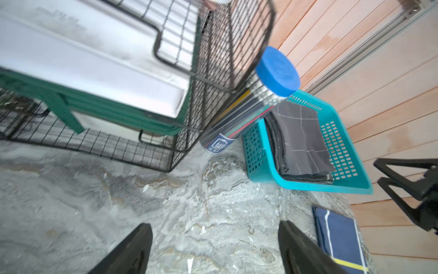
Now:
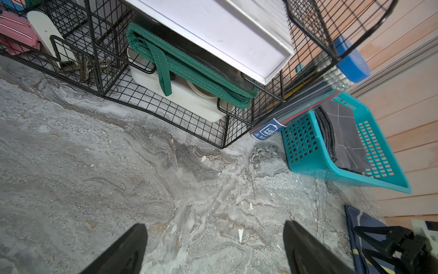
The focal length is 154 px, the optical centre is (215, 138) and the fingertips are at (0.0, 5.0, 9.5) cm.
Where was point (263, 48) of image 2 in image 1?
[156, 84]
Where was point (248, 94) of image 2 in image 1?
[169, 124]
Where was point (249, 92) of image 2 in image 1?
[168, 122]
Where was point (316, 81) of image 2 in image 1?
[248, 97]
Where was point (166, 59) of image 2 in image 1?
[58, 98]
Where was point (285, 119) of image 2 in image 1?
[232, 133]
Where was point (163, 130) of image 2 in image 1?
[93, 164]
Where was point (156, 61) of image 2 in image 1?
[45, 103]
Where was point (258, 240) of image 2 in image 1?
[211, 266]
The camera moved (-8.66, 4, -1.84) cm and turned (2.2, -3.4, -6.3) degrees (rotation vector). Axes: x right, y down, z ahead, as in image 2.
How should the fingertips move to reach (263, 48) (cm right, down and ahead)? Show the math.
Match in image 1: (156, 84)
Lens distortion: small
Without the rotation = (156, 84) rotated by (-2.2, 3.4, 6.3) degrees = (173, 86)
Disparity in x = 173 - 263 = -90 px
Pixels from centre = 173 - 215 = -42 px
Depth = (focal length * move right - pixels from centre * move ahead) / disparity = (154 * (-8.66) - (-42) * (-1.84)) / (-90) = (-1333.64 - 77.28) / (-90) = -1410.92 / (-90) = 15.7 cm
Right of the camera: about 4.9 cm
Down from the camera: about -8.6 cm
Offset = (right, down, depth) - fingertips = (4.9, -8.6, 15.7) - (0.0, 5.0, 9.5) = (4.9, -13.6, 6.2) cm
Between the fingers? no
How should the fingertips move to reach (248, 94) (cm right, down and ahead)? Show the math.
Match in image 1: (169, 124)
Lens distortion: small
Without the rotation = (169, 124) rotated by (-2.2, 3.4, 6.3) degrees = (180, 126)
Disparity in x = 180 - 248 = -68 px
Pixels from centre = 180 - 215 = -35 px
Depth = (focal length * move right - pixels from centre * move ahead) / disparity = (154 * (-8.66) - (-35) * (-1.84)) / (-68) = (-1333.64 - 64.4) / (-68) = -1398.04 / (-68) = 20.6 cm
Right of the camera: about 4.4 cm
Down from the camera: about -5.6 cm
Offset = (right, down, depth) - fingertips = (4.4, -5.6, 20.6) - (0.0, 5.0, 9.5) = (4.4, -10.6, 11.1) cm
Between the fingers? no
